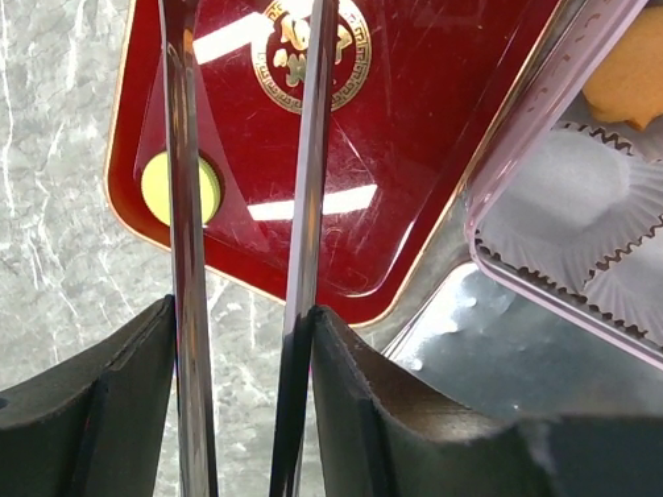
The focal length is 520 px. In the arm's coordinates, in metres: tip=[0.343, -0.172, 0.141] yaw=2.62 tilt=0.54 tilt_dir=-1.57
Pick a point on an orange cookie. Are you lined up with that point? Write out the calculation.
Orange cookie: pixel (639, 85)
Where the gripper would land: (327, 189)
Offset right in the image ≈ 0.115 m
Offset up in the image ≈ 0.058 m
Image right, in the arm's axes = (cos(yaw), sin(yaw)) = (cos(2.62), sin(2.62)) = (-0.867, 0.498)
Image up, in the arm's axes = (-sin(yaw), cos(yaw)) = (-0.498, -0.867)
Move = offset right * image right + offset up * image up = 0.115 * (-0.867, 0.498) + 0.058 * (-0.498, -0.867) = (-0.129, 0.007) m
New position = tip + move = (0.343, -0.172) + (-0.129, 0.007) = (0.214, -0.165) m
Length of the move = sqrt((-0.129)^2 + 0.007^2) = 0.129 m
Lined up (within 0.02 m)? 0.129 >= 0.02, so no
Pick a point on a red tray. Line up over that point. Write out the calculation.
Red tray: pixel (446, 11)
Where the gripper would land: (327, 189)
Offset right in the image ≈ 0.046 m
Offset up in the image ≈ 0.083 m
Image right, in the arm's axes = (cos(yaw), sin(yaw)) = (cos(2.62), sin(2.62)) = (-0.867, 0.498)
Image up, in the arm's axes = (-sin(yaw), cos(yaw)) = (-0.498, -0.867)
Move = offset right * image right + offset up * image up = 0.046 * (-0.867, 0.498) + 0.083 * (-0.498, -0.867) = (-0.081, -0.049) m
New position = tip + move = (0.343, -0.172) + (-0.081, -0.049) = (0.262, -0.221) m
Length of the move = sqrt((-0.081)^2 + (-0.049)^2) = 0.095 m
Lined up to begin with (within 0.02 m)? 0.095 >= 0.02, so no
